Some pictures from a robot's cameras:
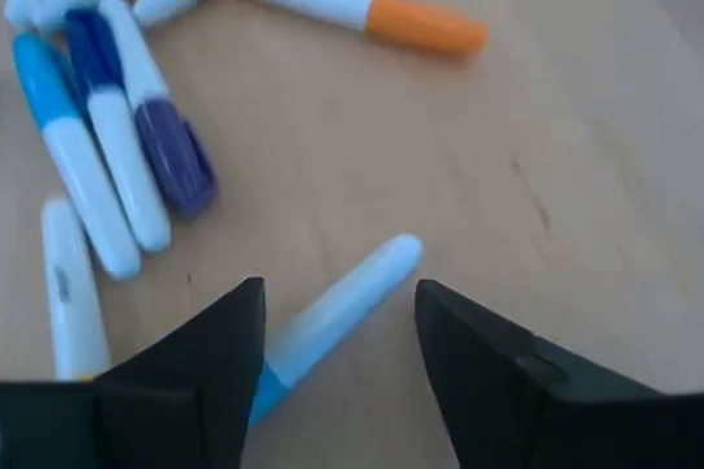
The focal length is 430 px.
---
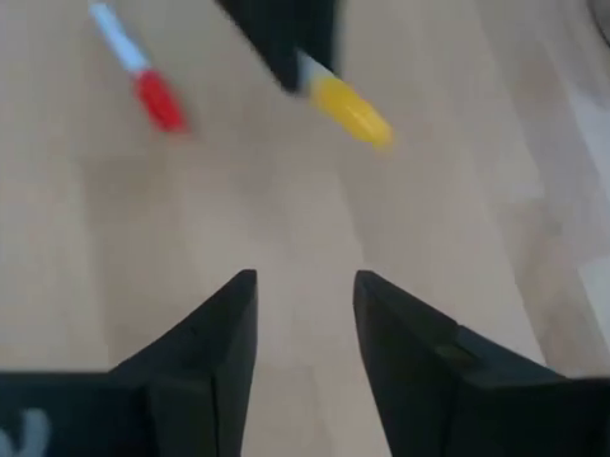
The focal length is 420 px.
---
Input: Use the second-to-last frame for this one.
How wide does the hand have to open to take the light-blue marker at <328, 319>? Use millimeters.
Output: 12 mm
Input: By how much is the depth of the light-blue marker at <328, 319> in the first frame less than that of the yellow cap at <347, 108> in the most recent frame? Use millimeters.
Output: 38 mm
